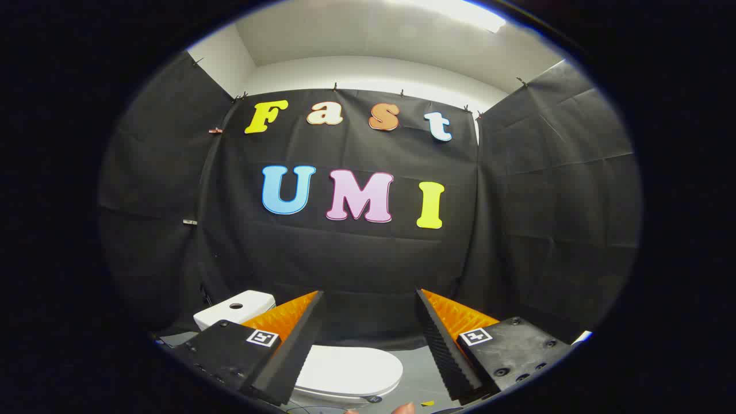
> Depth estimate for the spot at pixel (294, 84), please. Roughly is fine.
45 inches
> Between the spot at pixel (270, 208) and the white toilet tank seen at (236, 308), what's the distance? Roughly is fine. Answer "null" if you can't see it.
27 inches
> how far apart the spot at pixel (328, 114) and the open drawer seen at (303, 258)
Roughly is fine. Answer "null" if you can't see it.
null
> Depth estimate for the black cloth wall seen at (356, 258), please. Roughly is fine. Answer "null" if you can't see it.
38 inches
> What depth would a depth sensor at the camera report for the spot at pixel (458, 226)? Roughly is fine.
41 inches
